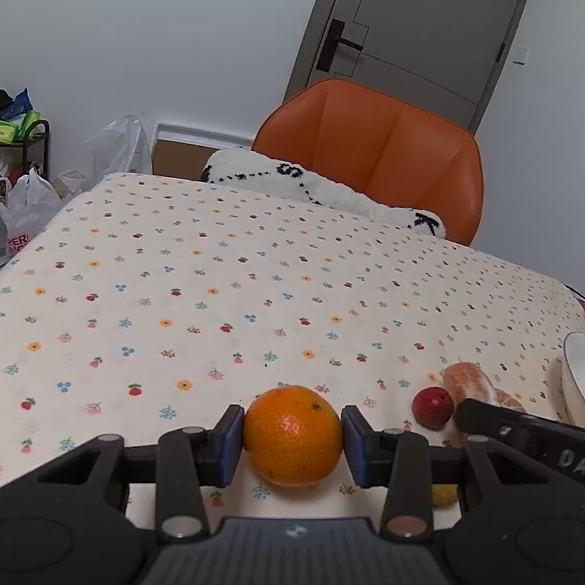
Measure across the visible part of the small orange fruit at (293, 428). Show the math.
Actual span ≈ 3.9 cm
Endpoints: (293, 385), (293, 486)
Apparent span = 486 − 385 = 101 px
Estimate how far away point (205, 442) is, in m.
0.109
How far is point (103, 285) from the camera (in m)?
0.230
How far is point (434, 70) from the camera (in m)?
1.324
